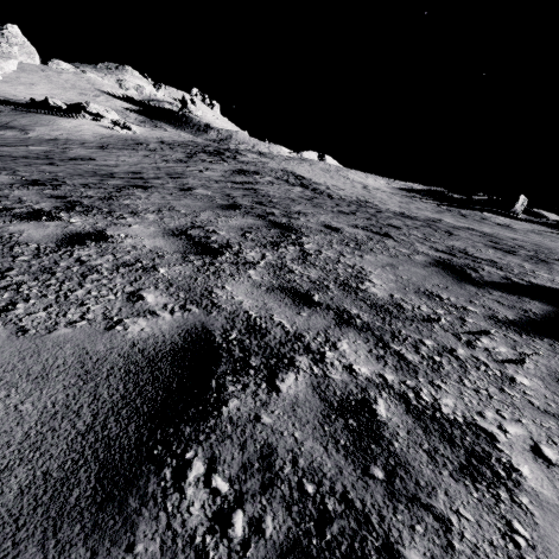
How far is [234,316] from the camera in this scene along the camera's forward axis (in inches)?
92.3

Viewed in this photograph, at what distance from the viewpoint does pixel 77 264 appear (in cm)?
278

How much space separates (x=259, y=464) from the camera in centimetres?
127

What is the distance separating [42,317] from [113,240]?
1.69 metres

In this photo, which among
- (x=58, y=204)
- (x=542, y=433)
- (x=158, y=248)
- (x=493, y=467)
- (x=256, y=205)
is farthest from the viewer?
(x=256, y=205)

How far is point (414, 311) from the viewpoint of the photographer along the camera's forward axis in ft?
9.73

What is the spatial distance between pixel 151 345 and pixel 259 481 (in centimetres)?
90

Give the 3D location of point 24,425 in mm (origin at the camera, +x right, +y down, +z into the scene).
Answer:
(-788, 446, 1287)

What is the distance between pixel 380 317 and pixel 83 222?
3.13 metres

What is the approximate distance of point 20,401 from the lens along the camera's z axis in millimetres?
1385

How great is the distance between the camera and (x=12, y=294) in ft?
7.04

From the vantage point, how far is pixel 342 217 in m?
8.72

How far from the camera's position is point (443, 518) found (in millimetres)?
1175

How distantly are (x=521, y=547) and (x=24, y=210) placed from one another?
468 cm

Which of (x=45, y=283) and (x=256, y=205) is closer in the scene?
(x=45, y=283)

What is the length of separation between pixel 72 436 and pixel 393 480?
3.37 ft

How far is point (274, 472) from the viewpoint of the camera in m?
1.25

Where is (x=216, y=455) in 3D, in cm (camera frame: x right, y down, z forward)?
(-19, 55, 128)

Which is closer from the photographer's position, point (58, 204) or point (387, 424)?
point (387, 424)

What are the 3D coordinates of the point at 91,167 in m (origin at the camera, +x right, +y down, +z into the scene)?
(-5.65, -3.43, 11.65)

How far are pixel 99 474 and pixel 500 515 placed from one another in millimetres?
1206

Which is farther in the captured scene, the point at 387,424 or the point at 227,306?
the point at 227,306

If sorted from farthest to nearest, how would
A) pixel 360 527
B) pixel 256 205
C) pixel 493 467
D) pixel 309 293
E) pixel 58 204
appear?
pixel 256 205 → pixel 58 204 → pixel 309 293 → pixel 493 467 → pixel 360 527
